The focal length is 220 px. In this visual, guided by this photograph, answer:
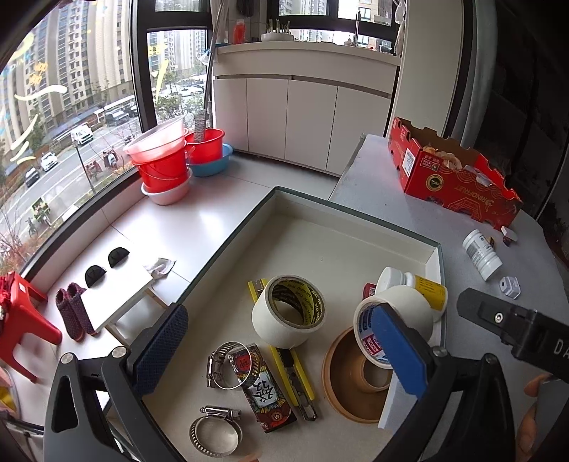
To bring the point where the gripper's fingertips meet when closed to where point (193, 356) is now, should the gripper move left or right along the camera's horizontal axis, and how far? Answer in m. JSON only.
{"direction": "left", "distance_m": 0.067}

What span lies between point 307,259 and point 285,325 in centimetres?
10.2

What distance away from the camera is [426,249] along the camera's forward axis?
20.7cm

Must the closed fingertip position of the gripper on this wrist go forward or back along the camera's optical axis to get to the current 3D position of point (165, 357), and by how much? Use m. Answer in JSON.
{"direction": "back", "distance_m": 0.053}

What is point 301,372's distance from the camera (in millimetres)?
136

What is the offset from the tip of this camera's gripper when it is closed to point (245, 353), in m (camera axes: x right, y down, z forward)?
(-0.024, 0.044, 0.011)

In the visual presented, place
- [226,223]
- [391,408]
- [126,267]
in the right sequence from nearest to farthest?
[391,408] < [126,267] < [226,223]

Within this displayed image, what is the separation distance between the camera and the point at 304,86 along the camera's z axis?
0.967 metres

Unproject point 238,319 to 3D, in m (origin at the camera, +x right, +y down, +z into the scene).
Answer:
(-0.034, 0.064, 0.172)

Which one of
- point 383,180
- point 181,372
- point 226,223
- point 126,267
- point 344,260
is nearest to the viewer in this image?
point 181,372

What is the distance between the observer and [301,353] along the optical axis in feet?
0.501

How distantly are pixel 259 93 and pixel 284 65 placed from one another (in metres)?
0.255

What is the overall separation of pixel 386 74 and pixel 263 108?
0.762 m

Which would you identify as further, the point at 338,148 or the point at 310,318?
the point at 338,148

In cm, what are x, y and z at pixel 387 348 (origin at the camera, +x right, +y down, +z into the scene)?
(5.1, 4.9, 8.5)

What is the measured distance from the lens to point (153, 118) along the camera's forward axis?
1.030m

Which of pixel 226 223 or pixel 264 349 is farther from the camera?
pixel 226 223

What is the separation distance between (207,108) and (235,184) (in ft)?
1.853

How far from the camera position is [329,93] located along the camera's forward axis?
0.939 m

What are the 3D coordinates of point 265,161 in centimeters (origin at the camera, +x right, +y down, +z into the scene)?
(-9.5, -57.1, 147.3)

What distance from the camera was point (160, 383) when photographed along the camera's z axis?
12.5 centimetres

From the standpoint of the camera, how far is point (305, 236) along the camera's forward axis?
241mm

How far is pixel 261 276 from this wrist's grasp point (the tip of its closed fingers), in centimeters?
7.4

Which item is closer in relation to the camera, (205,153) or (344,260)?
(344,260)

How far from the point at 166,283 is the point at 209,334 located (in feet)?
2.514

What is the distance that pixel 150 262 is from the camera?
869 mm

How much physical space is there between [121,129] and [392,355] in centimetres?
149.8
